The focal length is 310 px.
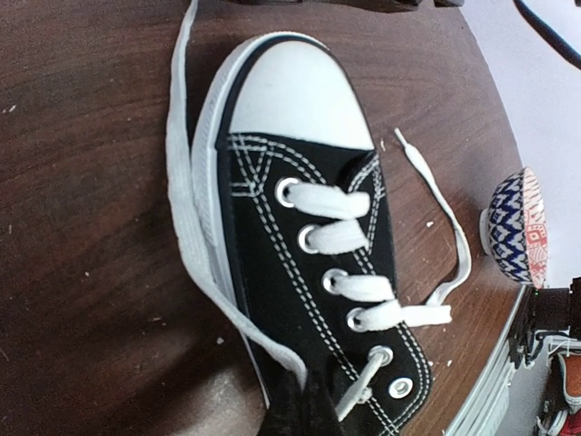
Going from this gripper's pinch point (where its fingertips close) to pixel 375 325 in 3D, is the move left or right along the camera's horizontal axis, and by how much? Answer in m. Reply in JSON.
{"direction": "right", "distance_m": 0.024}

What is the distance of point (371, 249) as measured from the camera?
0.381 ft

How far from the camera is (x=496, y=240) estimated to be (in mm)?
228

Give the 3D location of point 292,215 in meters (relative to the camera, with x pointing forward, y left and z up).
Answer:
(0.093, 0.002, 0.004)

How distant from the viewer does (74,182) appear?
0.09 meters

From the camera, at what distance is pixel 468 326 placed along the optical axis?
0.24 meters

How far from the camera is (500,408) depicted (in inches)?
11.23

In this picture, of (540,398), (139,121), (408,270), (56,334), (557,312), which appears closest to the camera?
(56,334)

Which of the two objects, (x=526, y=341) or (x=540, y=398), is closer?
(x=526, y=341)

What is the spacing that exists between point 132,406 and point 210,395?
0.107ft

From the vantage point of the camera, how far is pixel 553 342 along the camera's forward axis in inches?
19.12

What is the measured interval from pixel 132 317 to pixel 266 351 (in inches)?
2.00

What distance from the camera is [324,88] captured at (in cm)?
10.3

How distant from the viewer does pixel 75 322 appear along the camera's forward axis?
0.08 m

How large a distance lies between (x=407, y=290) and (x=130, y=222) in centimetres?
16.2

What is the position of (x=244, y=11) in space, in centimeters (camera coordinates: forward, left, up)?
(13.7, 2.9, 11.8)

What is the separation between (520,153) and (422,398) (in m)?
0.50

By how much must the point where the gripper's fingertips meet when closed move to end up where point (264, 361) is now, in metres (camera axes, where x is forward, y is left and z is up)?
(0.000, 0.012, 0.009)

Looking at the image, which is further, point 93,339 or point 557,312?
point 557,312

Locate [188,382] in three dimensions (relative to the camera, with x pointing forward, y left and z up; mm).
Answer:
(105, 43, -61)

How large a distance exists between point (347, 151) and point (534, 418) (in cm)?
72.4

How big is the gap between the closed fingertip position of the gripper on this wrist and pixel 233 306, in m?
0.04

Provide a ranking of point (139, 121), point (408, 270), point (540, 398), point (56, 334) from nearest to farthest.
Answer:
point (56, 334) < point (139, 121) < point (408, 270) < point (540, 398)

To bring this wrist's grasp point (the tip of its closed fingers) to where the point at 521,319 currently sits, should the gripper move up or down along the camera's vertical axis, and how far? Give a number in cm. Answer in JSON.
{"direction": "down", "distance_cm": 6.8}

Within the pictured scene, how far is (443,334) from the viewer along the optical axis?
0.21 m

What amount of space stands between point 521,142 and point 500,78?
0.11 meters
